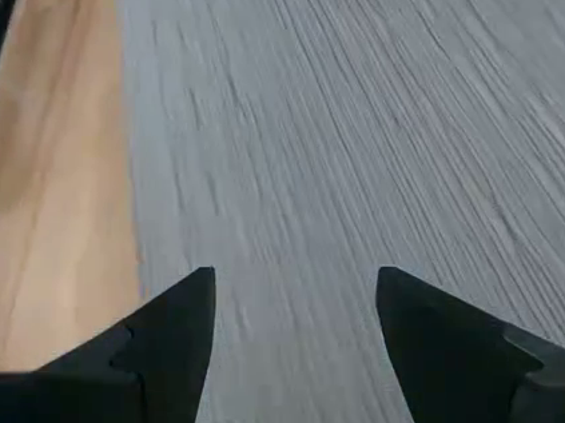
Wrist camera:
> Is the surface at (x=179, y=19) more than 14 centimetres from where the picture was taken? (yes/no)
Yes
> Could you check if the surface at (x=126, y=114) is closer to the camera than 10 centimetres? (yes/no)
No
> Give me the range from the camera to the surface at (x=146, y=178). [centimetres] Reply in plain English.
Looks like 20.5 centimetres.
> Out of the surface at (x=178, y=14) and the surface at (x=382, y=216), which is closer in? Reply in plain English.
The surface at (x=382, y=216) is closer to the camera.
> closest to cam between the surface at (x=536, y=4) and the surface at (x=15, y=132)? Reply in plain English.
The surface at (x=536, y=4) is nearer the lens.
